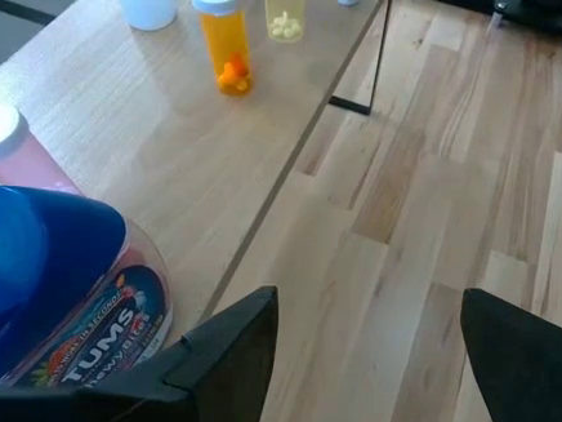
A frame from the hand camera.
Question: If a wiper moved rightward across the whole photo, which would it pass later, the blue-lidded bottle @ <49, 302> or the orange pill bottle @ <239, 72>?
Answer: the orange pill bottle

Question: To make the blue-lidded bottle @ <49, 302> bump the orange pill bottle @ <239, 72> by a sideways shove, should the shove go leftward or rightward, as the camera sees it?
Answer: rightward

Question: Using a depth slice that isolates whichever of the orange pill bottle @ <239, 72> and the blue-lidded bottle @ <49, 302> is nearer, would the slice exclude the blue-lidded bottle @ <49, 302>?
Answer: no

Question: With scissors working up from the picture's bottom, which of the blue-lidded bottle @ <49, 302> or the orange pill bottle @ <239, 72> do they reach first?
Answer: the blue-lidded bottle

